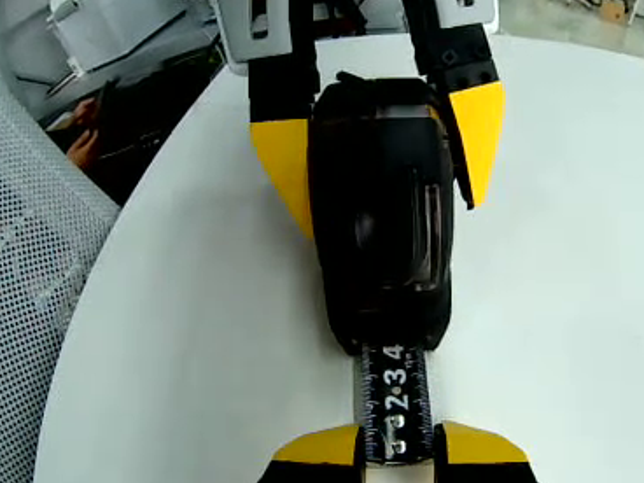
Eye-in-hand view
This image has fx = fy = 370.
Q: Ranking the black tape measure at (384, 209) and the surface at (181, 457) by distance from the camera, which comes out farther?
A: surface at (181, 457)
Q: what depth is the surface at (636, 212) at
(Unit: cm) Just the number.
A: 15.5
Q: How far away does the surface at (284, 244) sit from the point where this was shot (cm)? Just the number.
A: 19.1
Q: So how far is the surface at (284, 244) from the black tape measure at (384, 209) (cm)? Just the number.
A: 9.1
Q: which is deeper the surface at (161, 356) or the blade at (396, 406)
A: surface at (161, 356)
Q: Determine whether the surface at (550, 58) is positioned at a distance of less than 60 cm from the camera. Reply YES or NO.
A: YES
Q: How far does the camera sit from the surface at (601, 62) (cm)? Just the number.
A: 30.2
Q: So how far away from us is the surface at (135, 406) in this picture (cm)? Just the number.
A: 14.9
